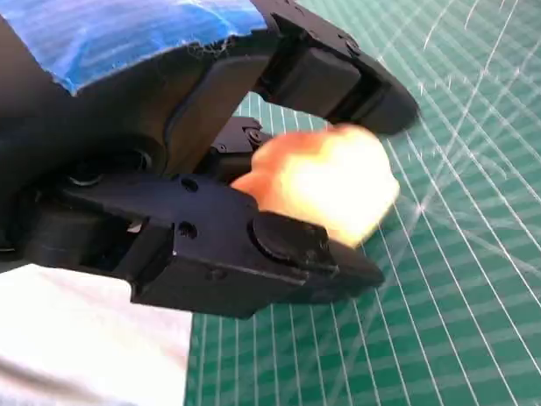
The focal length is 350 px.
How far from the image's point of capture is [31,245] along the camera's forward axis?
0.058 meters

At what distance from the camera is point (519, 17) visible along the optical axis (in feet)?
0.598

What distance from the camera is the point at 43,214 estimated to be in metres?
0.054

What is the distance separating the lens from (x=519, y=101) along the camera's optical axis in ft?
0.499

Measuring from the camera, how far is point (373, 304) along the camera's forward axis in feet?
0.434

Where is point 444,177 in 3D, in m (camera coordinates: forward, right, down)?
(0.149, 0.075, -0.011)

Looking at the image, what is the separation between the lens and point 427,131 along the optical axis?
16.9 cm

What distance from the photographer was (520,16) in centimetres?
18.2

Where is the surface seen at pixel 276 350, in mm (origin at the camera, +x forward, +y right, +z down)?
(141, 3, 61)

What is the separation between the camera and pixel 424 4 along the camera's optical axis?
235 millimetres

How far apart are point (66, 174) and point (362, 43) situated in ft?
0.796

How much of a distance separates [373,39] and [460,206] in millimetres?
157

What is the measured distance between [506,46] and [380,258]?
13.0 centimetres

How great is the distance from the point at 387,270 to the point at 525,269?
4.5 cm

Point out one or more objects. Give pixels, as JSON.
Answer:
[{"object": "bread roll", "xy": [329, 184]}]
